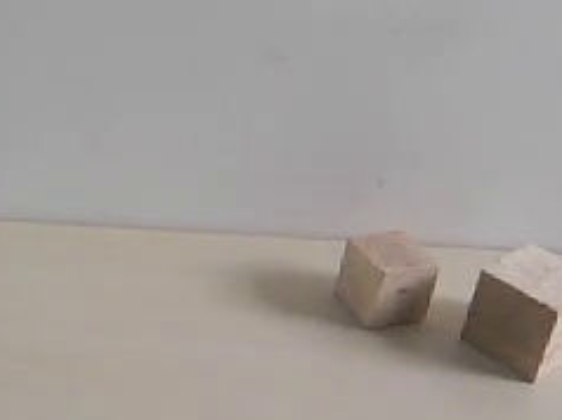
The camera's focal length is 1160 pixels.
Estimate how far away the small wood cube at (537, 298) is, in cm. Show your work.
Actual size: about 6.9 cm
Edges: (501, 362), (561, 258)
Size in pixels = sqrt((561 - 501)^2 + (362 - 258)^2) = 120 px
Distance = focal length * actual size / size in pixels = 1160 * 6.9 / 120 = 66.7 cm
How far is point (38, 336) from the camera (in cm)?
63.6
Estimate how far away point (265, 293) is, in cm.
69.2
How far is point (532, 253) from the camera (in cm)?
66.9
